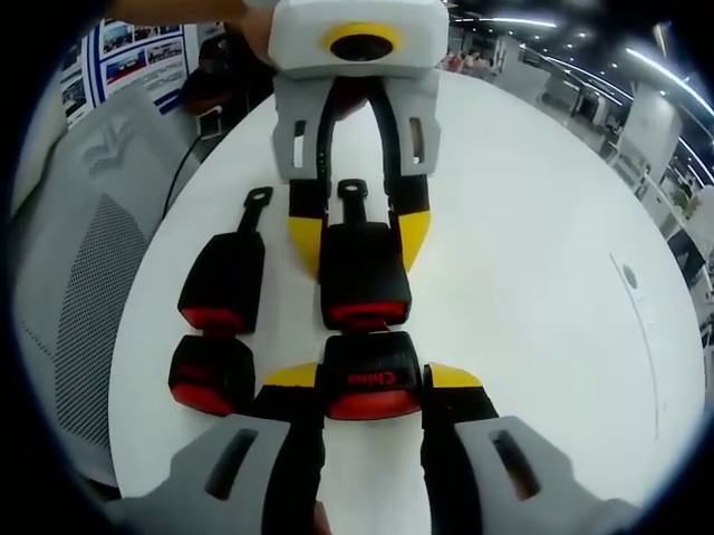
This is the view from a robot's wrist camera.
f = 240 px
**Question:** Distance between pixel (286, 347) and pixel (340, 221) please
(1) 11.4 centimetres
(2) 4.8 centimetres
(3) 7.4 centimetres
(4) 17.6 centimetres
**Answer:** (1)

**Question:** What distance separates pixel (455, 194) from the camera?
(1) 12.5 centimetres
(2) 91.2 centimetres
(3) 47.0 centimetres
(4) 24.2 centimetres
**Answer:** (4)

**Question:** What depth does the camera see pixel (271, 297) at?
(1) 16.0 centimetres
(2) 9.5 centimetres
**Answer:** (1)

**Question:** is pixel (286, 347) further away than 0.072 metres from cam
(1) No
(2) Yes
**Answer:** (2)

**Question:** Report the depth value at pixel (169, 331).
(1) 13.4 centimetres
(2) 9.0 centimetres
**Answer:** (1)

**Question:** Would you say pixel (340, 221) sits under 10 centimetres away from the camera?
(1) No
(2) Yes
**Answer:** (1)

